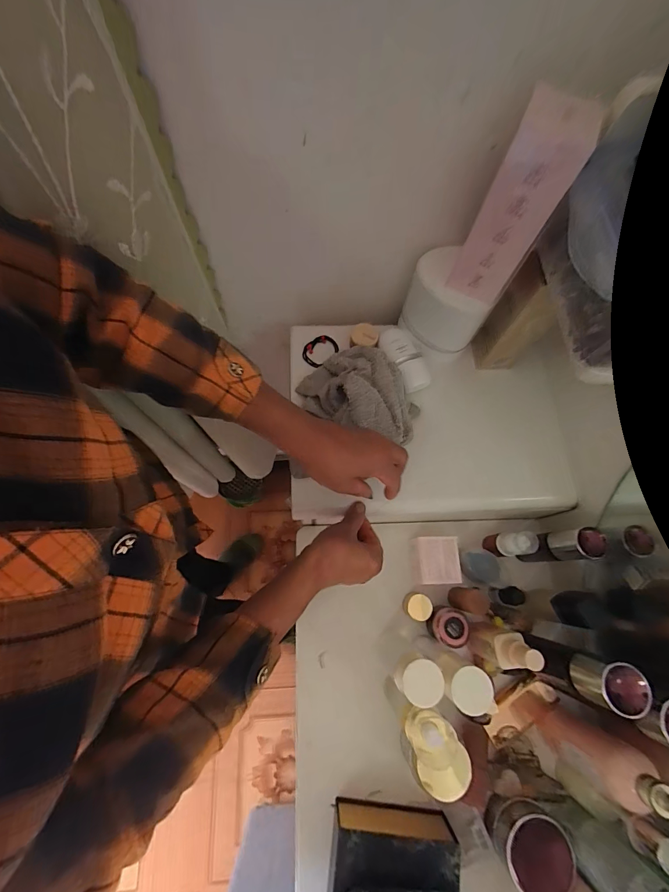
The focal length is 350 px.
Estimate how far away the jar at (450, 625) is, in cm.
47.0
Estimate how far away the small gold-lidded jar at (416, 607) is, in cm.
48.8
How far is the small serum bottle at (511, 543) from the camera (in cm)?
49.0
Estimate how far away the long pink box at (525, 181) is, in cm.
35.0
